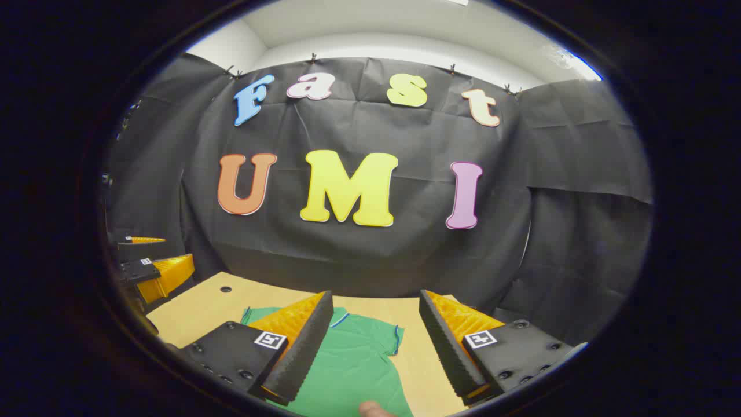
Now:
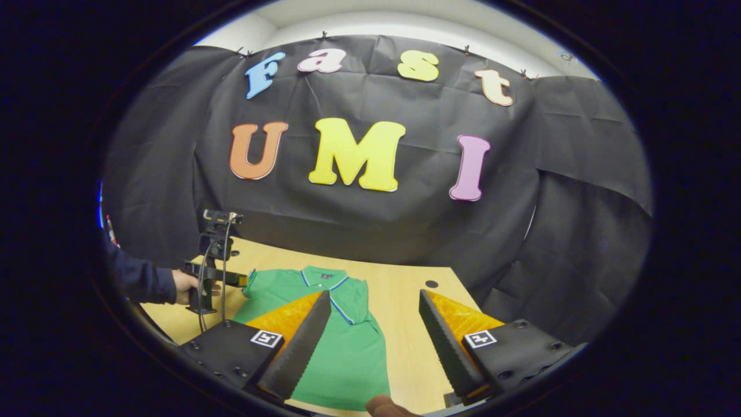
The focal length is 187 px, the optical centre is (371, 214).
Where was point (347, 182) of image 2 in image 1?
[341, 218]
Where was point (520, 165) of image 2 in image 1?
[512, 186]
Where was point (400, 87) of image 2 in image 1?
[390, 114]
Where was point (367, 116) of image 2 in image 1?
[359, 147]
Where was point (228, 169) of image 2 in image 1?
[216, 203]
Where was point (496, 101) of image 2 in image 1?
[484, 122]
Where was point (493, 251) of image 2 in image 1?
[492, 274]
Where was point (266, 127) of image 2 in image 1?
[254, 159]
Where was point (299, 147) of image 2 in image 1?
[289, 182]
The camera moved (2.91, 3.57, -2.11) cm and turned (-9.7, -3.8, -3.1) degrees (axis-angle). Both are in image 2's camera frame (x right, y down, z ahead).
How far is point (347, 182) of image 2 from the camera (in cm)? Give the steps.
Same point in image 1: (341, 218)
Lens distortion: small
Without the rotation = (341, 218) rotated by (9.7, 3.8, 3.1) degrees = (354, 185)
Disparity in x = 354 - 347 = 7 px, too small to triangulate
Depth by eye: about 72.3 cm
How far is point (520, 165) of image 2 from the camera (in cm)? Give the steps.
Same point in image 1: (512, 186)
Lens distortion: too large to triangulate
Depth by eye: about 64.2 cm
